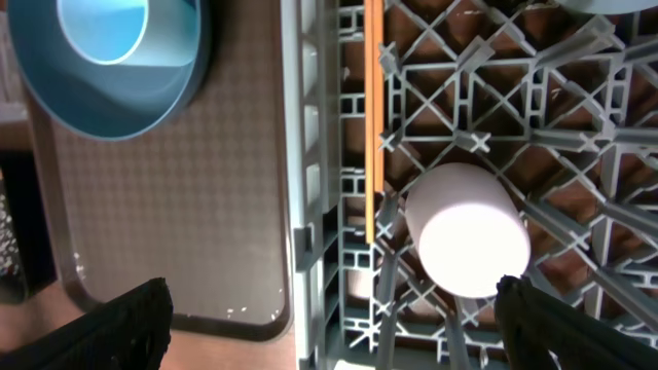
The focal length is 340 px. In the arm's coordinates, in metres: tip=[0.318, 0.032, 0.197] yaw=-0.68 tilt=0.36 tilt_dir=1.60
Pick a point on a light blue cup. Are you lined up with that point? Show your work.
Light blue cup: pixel (131, 32)
Going straight down, the gripper lands at: (380, 191)
Error right in the picture ≈ -0.188 m
Error up in the picture ≈ 0.122 m
Picture right, in the arm's axes = (cos(yaw), sin(yaw)) = (cos(-0.68), sin(-0.68)) = (0.778, -0.629)
Picture up, in the arm's axes = (-sin(yaw), cos(yaw)) = (0.629, 0.778)
Move = error right · picture right + error up · picture up = -0.188 · (0.778, -0.629) + 0.122 · (0.629, 0.778) = (-0.070, 0.213) m
Goal = tip + move = (0.318, 0.032) + (-0.070, 0.213) = (0.248, 0.245) m
Length of the move = √((-0.070)² + 0.213²) = 0.224 m
Lined up (within 0.02 m)? 0.224 ≥ 0.02, so no
